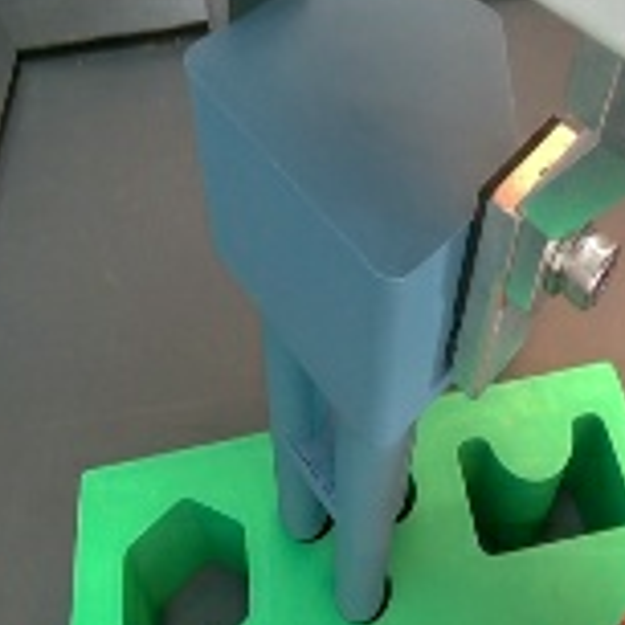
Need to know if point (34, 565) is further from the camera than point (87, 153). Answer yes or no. no
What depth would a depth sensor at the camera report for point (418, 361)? Point (418, 361) is at a depth of 14.2 centimetres.
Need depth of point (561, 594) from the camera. Point (561, 594) sits 22.6 centimetres from the camera.
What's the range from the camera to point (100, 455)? In camera coordinates, point (100, 455) has a depth of 32.7 centimetres.
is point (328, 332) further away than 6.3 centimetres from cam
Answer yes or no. yes
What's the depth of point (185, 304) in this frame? Point (185, 304) has a depth from the camera of 37.0 centimetres.
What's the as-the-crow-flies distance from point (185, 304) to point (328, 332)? The vector from point (185, 304) to point (328, 332) has a length of 23.5 centimetres.
